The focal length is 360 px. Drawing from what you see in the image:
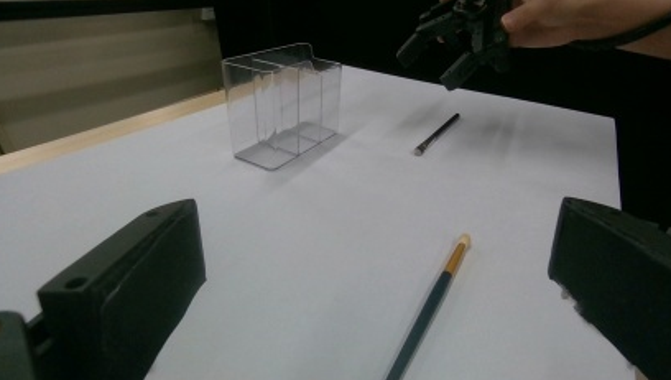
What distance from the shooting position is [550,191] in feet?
1.161

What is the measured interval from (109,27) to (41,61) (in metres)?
0.267

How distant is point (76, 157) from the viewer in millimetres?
372

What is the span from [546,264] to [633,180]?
2.831ft

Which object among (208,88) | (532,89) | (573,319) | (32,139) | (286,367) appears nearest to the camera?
(286,367)

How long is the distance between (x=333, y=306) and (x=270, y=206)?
0.394 feet

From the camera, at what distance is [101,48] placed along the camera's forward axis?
4.494ft

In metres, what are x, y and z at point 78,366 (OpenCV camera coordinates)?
(-0.041, 0.028, 0.058)

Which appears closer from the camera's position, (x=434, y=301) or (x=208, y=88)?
(x=434, y=301)

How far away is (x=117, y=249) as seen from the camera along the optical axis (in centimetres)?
6.7

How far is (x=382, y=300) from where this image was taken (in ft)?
0.763

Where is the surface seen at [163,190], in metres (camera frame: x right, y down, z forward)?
(-0.157, 0.000, 0.328)

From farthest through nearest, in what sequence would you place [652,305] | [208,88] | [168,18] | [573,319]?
[208,88]
[168,18]
[573,319]
[652,305]

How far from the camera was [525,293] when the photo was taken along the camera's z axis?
0.792ft

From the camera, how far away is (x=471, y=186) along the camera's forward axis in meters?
0.355

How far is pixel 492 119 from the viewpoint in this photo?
51.3 centimetres

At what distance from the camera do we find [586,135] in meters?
0.478

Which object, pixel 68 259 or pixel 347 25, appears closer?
pixel 68 259

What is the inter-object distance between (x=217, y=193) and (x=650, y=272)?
0.311 metres

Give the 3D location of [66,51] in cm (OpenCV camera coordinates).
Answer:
(-96.7, -49.7, 128.4)

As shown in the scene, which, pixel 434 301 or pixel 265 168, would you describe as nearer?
pixel 434 301

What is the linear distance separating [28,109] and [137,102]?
384mm

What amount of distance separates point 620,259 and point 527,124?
1.649ft
